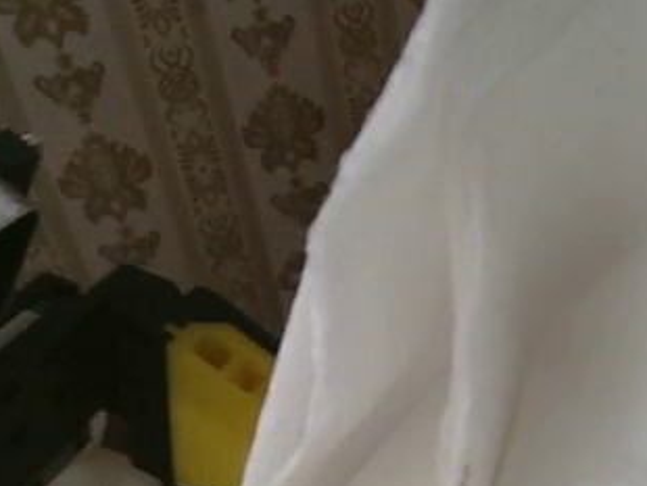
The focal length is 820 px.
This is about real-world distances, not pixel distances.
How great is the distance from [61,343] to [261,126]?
18.25 inches

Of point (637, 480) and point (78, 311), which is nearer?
point (637, 480)

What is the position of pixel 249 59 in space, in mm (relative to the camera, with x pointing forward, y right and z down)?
(631, -53, -135)

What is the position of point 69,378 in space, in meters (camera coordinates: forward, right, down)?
(0.213, -0.065, 0.035)

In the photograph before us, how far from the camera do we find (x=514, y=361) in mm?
68

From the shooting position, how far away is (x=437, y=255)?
7.0 centimetres

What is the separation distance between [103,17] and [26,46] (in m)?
0.054

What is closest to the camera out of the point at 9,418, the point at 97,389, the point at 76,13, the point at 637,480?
the point at 637,480

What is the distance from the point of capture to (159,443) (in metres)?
0.236

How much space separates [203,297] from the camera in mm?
229

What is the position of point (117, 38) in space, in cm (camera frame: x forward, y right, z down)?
(59.6, -14.1, -14.0)

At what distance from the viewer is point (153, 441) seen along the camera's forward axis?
23.6 cm

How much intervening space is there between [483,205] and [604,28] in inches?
0.76

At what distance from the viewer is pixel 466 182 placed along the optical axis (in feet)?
0.232

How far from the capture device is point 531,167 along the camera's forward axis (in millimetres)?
71

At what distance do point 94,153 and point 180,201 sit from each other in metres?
0.074

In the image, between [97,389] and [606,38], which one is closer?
[606,38]

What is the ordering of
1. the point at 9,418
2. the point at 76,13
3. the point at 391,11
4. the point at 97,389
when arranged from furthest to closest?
the point at 391,11 → the point at 76,13 → the point at 97,389 → the point at 9,418

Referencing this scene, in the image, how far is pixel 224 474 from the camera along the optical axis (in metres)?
0.228

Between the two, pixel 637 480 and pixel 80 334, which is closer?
pixel 637 480

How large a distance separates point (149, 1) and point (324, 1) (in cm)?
12.7

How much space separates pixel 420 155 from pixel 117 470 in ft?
2.075

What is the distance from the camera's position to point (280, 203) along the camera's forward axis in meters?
0.688
